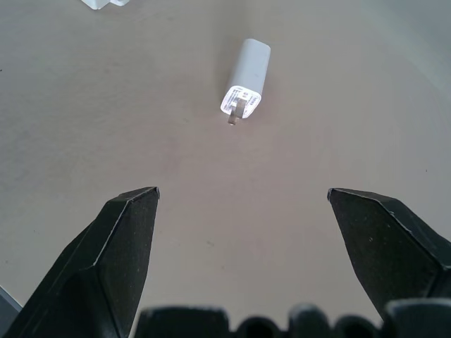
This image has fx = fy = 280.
the charger aperture needed = 2.4 centimeters
the charger measured length = 6.4 centimeters
